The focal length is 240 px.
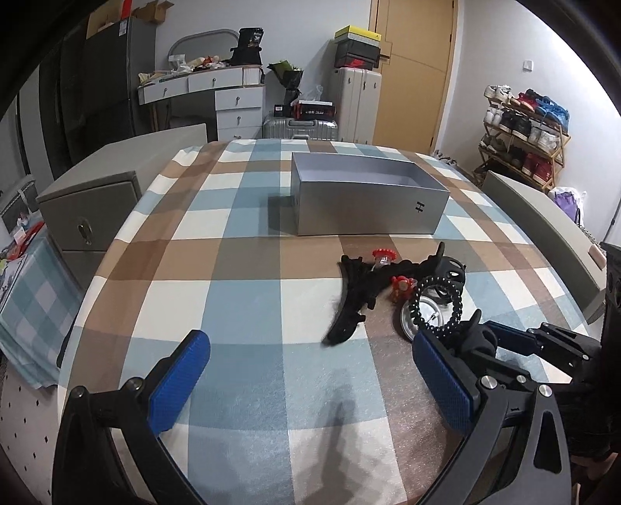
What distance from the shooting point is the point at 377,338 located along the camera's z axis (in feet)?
0.566

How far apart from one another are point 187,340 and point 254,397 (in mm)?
67

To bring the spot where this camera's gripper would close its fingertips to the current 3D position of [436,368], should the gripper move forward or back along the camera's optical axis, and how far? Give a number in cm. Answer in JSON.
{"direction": "back", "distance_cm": 5.0}

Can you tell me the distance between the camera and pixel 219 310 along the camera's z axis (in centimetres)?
18.0

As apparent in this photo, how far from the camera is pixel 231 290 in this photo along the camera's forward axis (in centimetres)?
19.6

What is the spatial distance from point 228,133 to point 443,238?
5.577 feet

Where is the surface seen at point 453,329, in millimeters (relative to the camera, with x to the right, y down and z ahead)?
(110, 49, 157)

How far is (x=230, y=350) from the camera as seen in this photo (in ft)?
0.510

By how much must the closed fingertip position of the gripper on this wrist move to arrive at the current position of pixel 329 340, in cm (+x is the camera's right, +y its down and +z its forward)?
(1.4, 1.8, 3.3)

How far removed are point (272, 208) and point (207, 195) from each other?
110mm

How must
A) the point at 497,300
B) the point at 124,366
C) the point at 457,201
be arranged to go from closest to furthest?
1. the point at 124,366
2. the point at 497,300
3. the point at 457,201

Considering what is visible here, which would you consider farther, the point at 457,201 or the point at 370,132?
the point at 370,132

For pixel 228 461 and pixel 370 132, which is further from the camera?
pixel 370 132

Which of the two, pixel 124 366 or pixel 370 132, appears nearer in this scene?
pixel 124 366

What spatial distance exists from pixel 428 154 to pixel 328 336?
2.694m

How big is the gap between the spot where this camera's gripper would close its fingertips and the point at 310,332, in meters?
0.045

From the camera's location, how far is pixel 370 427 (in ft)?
0.400

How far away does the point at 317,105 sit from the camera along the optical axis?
123.3 centimetres

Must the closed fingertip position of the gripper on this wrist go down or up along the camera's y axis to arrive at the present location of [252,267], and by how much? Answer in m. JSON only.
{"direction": "up", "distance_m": 0.033}

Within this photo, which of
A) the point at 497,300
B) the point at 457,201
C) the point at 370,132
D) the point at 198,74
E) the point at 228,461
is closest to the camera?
the point at 228,461

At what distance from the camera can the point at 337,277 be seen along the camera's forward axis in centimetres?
21.7

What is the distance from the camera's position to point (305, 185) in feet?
0.710

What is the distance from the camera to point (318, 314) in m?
0.185

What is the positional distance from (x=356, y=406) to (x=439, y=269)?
0.137m

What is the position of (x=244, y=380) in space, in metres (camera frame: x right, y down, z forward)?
(-0.044, 0.076, 0.141)

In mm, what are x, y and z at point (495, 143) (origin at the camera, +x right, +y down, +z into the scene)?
(1288, -852, 1124)

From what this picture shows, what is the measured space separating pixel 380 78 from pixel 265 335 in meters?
1.804
